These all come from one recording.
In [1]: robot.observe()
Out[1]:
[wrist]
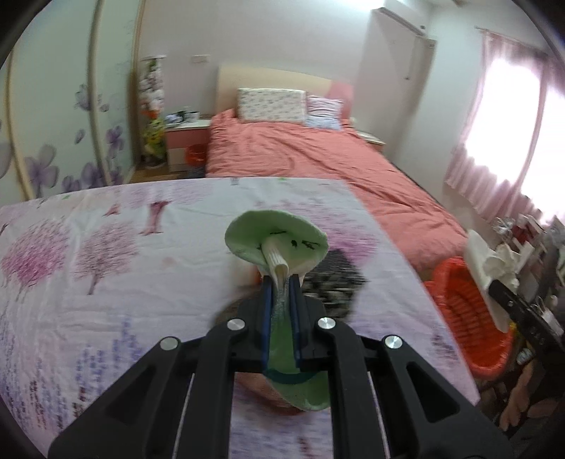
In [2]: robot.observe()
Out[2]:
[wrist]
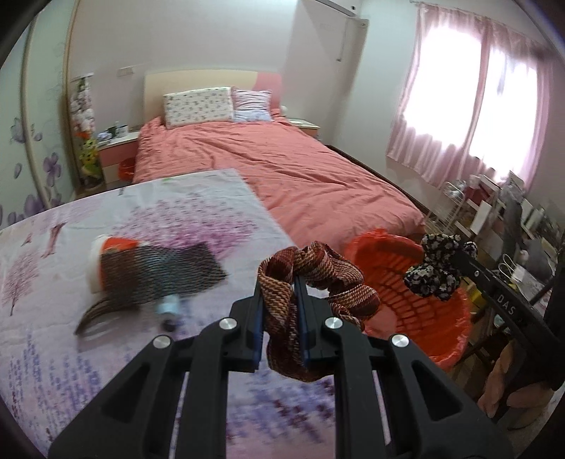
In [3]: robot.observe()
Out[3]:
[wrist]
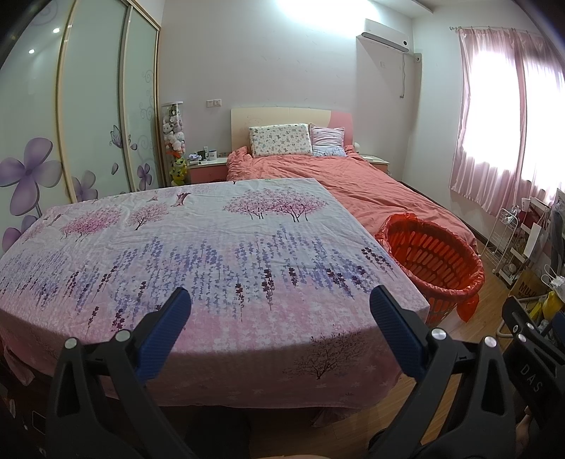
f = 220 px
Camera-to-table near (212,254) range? 0.36 metres
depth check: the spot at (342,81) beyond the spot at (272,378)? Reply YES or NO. YES
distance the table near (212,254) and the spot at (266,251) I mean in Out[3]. 0.09 metres
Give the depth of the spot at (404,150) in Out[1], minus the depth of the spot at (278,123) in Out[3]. 0.46 metres
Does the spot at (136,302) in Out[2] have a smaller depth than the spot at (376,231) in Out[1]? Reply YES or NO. YES
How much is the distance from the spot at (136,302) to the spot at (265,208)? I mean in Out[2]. 0.27 metres
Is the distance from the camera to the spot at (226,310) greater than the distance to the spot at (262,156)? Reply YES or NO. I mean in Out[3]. NO
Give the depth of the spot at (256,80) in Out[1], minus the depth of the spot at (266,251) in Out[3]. 1.38 metres
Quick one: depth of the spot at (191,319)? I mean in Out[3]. 0.24 metres
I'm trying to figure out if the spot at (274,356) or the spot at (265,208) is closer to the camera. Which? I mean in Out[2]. the spot at (274,356)
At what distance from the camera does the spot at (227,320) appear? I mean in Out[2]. 0.08 metres
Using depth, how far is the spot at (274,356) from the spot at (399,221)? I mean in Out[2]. 1.09 metres
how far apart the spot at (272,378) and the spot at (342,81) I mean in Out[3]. 2.98 metres
